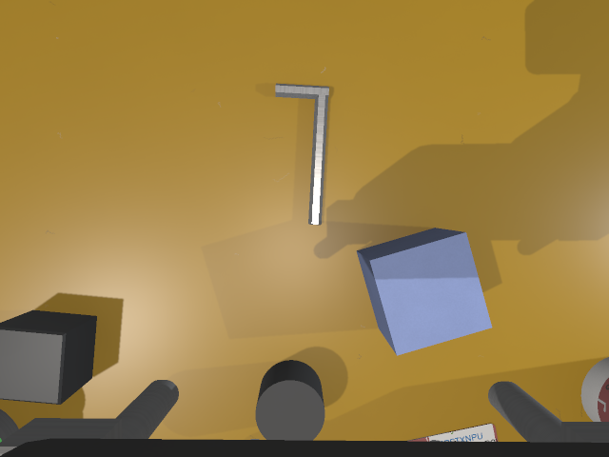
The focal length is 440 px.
1. Say the depth of the hex key at column 317, row 143. Report lengths in centimeters.
That's 25.5 cm.
2. Find the depth of the cap at column 290, row 403. Report lengths in centimeters.
Close to 23.7 cm.
3. Give an estimate of the distance between the cap at column 290, row 403 and the block at column 424, row 288. Report lengths in centimeters.
Best guess: 9.4 cm.
